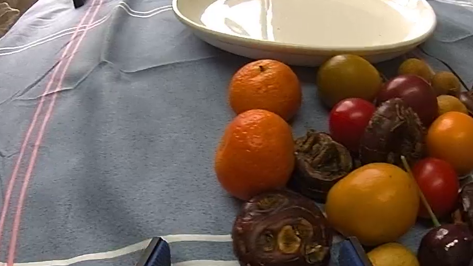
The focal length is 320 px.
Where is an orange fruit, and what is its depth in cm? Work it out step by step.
Location: (256, 148)
Opposite edges: (215, 154), (293, 154)
Apparent size = 293 - 215 = 78 px
Physical size: about 3.6 cm
Depth = focal length * physical size / apparent size = 320 * 3.6 / 78 = 14.8 cm
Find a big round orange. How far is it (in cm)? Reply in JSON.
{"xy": [455, 141], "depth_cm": 14.1}
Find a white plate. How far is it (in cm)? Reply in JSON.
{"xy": [293, 11], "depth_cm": 29.7}
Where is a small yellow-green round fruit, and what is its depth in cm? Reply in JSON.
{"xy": [392, 257], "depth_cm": 11.1}
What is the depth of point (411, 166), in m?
0.141
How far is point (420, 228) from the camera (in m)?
0.138
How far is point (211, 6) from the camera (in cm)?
30.3
